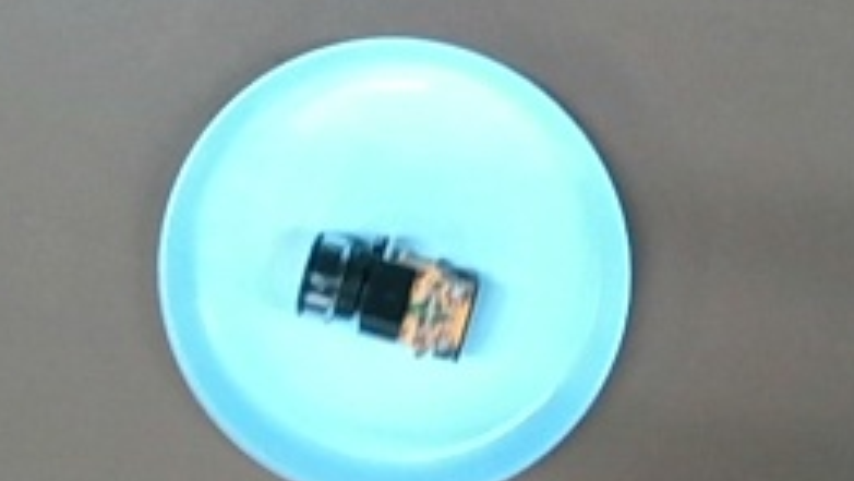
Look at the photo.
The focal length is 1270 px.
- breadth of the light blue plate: 18.6 centimeters.
